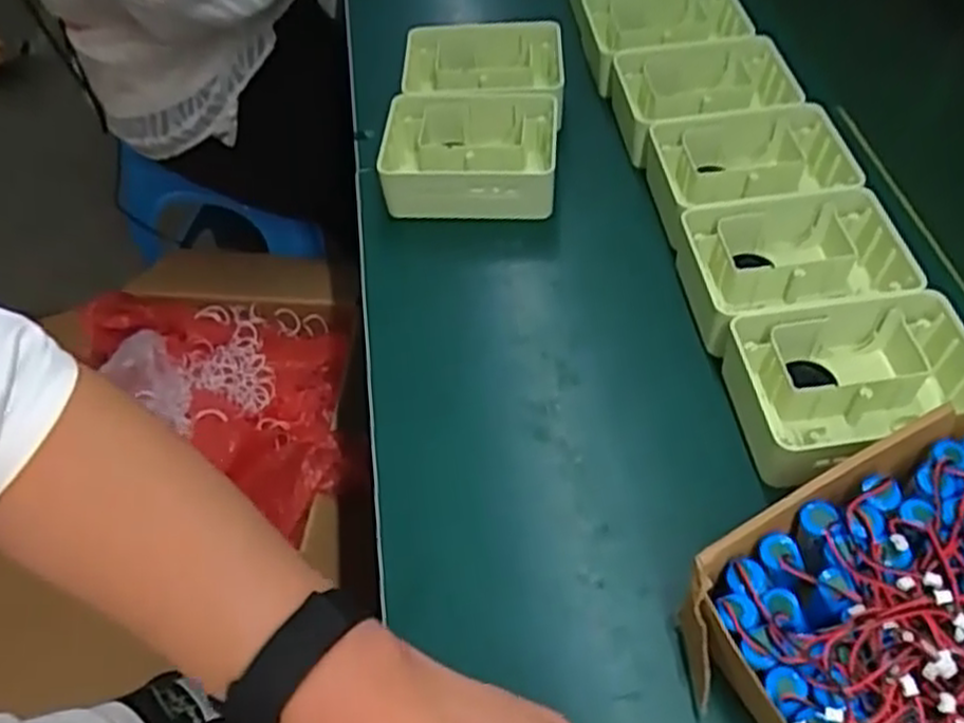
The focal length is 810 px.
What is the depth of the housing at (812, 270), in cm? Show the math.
Edge pixels: (684, 290), (889, 219)
Real size ≈ 15.8 cm
Apparent size = √((889 − 684)² + (290 − 219)²) = 217 px
Depth = focal length × real size / apparent size = 810 × 15.8 / 217 = 59.0 cm
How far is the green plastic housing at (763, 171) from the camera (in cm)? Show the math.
Edge pixels: (651, 196), (837, 130)
Real size ≈ 15.6 cm
Apparent size = √((837 − 651)² + (196 − 130)²) = 197 px
Depth = focal length × real size / apparent size = 810 × 15.6 / 197 = 64.1 cm
